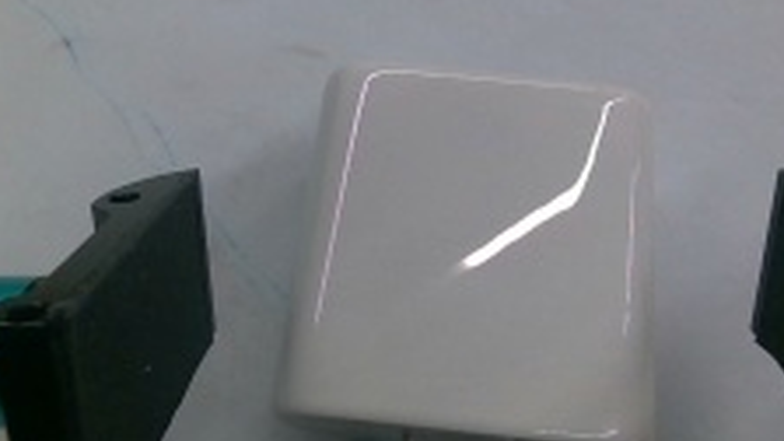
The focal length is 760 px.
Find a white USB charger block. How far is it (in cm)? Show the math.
Pixel: (474, 278)
Endpoints: (296, 307), (645, 336)
Span in the image = sqrt((645 - 296)**2 + (336 - 307)**2) = 350 px
Real span ~ 4.5 cm
Depth = focal length * real span / span in the image = 760 * 4.5 / 350 = 9.8 cm
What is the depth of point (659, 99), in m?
0.136
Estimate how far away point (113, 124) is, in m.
0.133
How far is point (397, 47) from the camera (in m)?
0.139
